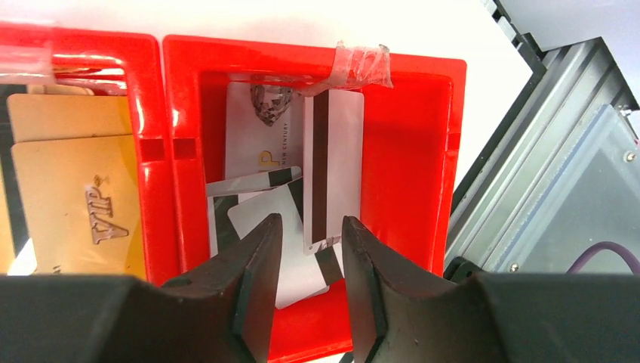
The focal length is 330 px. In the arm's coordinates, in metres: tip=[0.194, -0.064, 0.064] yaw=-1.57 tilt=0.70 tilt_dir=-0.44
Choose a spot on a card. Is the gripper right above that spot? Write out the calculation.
Card: pixel (263, 143)
Spot straight below the gripper: (289, 198)
Error right in the image: about -0.012 m
Error up in the image: about 0.030 m
Image right, in the arm's axes = (cos(yaw), sin(yaw)) = (cos(-1.57), sin(-1.57)) = (0.001, -1.000)
Image up, in the arm's axes = (-sin(yaw), cos(yaw)) = (1.000, 0.001)
Move = error right * image right + error up * image up = -0.012 * (0.001, -1.000) + 0.030 * (1.000, 0.001) = (0.030, 0.012) m
Goal = tip + move = (0.194, -0.064) + (0.030, 0.012) = (0.224, -0.052) m
Distance to move = sqrt(0.030^2 + 0.012^2) = 0.032 m
Lined up (within 0.02 m)? 0.032 >= 0.02, so no
